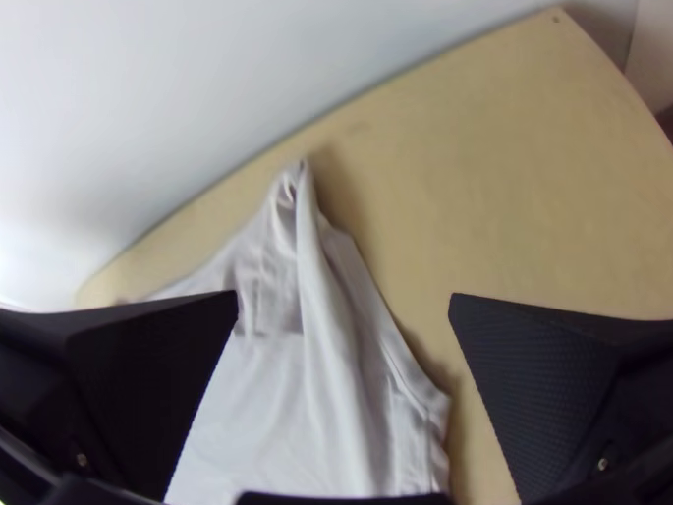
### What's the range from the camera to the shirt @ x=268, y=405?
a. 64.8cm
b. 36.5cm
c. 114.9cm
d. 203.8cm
b

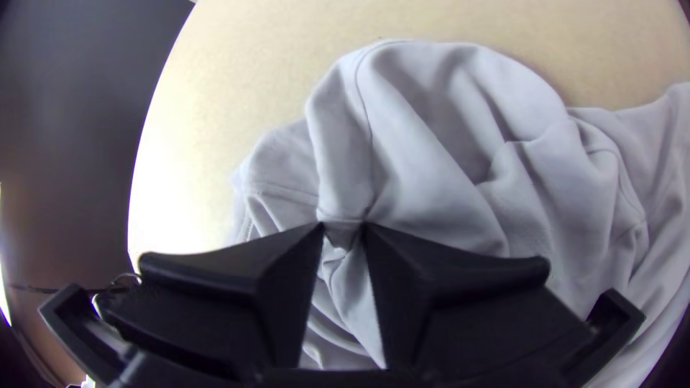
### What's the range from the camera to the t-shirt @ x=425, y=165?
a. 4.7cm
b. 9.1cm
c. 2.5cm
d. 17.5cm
b

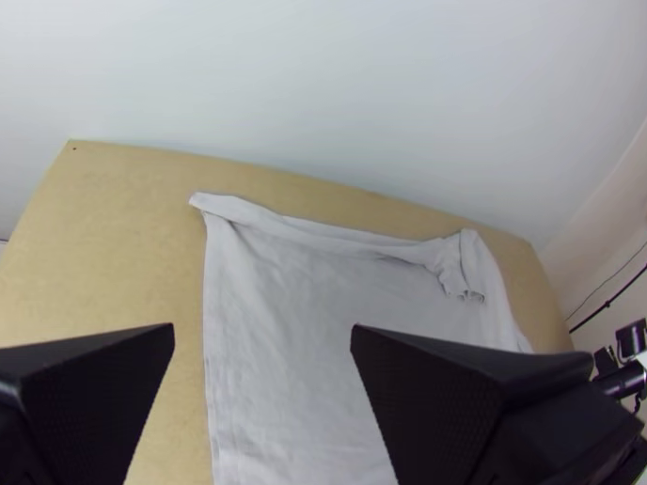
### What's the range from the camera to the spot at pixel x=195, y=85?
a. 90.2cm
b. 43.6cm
b

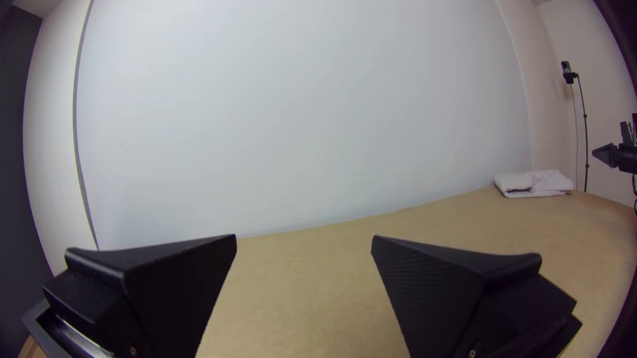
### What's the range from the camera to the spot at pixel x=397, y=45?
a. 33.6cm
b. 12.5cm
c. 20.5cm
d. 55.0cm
d

